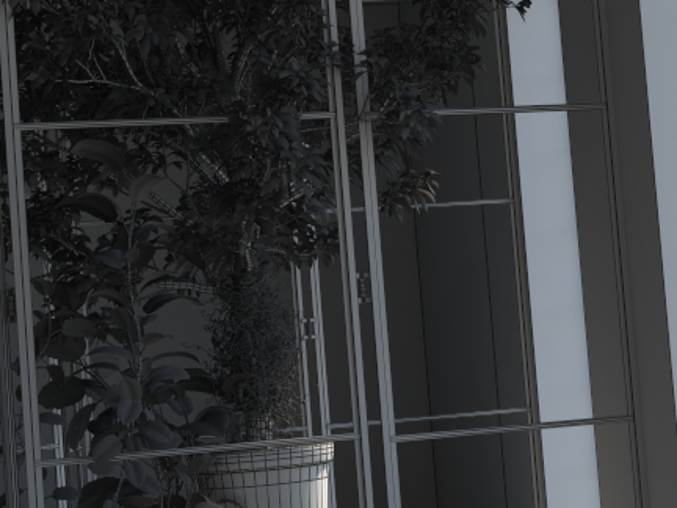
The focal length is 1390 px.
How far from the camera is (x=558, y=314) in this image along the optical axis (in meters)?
7.28

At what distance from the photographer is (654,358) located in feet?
15.4

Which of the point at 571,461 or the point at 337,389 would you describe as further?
the point at 337,389

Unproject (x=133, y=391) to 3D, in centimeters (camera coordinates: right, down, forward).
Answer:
(-66, 45, 462)

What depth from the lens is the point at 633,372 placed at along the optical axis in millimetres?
4886

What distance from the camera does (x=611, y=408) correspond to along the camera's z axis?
522cm

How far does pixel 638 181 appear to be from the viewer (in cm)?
476

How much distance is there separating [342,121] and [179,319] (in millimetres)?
5904

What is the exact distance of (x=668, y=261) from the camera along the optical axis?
15.0ft

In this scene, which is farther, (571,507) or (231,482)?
(571,507)

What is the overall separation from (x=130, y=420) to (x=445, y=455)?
5856 mm

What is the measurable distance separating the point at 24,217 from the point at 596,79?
2.12m

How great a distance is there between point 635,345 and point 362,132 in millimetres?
1228

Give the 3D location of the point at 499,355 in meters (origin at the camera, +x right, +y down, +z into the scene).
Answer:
(0.94, 0.59, 8.10)

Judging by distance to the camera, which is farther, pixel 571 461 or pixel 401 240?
pixel 401 240

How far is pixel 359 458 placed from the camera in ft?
15.6

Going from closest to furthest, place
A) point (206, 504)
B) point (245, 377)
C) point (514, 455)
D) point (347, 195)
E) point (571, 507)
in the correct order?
point (347, 195), point (206, 504), point (245, 377), point (571, 507), point (514, 455)

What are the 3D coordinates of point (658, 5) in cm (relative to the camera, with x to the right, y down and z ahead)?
(108, -84, 466)

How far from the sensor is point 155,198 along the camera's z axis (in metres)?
5.65

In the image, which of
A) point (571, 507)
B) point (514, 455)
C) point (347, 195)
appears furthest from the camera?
point (514, 455)

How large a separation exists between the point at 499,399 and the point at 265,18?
328cm

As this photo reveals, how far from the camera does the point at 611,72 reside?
4.99m

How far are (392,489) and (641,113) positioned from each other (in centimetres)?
155
